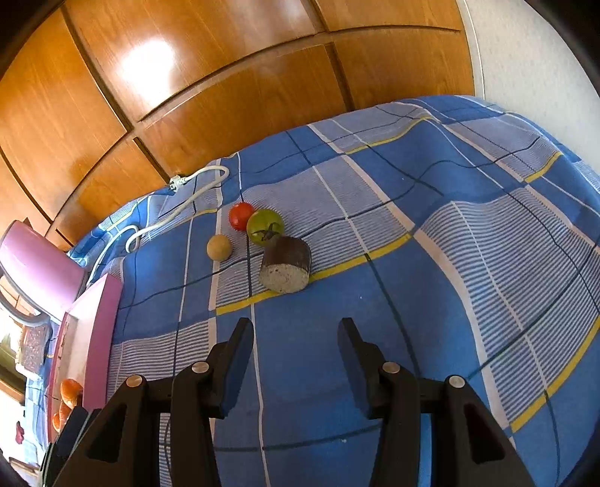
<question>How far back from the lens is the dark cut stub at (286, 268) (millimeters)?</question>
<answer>around 148 mm</answer>
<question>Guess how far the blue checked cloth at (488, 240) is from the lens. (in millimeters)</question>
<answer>around 125 mm</answer>
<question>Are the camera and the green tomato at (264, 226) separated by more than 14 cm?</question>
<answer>yes</answer>
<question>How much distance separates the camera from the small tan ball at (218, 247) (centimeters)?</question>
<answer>around 20.9 cm</answer>
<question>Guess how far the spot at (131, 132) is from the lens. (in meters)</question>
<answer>around 0.307 m</answer>
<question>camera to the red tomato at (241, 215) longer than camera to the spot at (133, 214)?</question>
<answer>no</answer>
